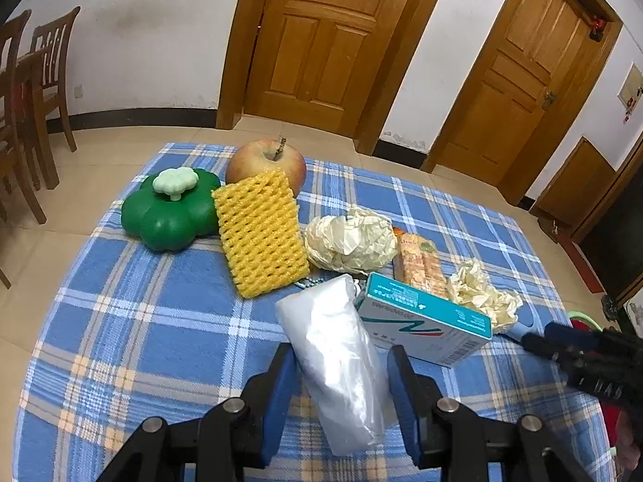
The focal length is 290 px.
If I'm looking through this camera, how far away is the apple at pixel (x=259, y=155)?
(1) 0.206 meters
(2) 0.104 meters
(1)
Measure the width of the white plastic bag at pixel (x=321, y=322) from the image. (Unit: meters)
0.031 meters
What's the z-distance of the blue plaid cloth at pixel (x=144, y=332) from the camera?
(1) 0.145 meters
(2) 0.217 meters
(1)
